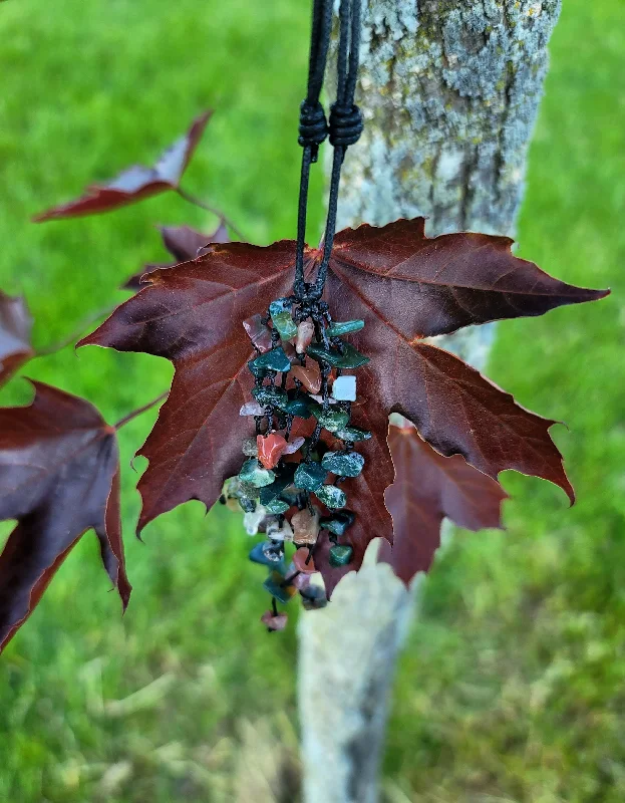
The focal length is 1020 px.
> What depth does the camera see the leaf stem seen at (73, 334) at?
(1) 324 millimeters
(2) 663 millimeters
1
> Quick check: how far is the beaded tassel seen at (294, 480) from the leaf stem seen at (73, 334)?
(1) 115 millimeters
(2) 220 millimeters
1
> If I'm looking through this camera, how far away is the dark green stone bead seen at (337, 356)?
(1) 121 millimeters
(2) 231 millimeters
2
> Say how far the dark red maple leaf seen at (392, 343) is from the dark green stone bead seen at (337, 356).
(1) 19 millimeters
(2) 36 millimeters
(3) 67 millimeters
1
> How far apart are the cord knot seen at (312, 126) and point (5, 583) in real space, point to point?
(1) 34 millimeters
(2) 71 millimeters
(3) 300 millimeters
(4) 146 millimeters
4
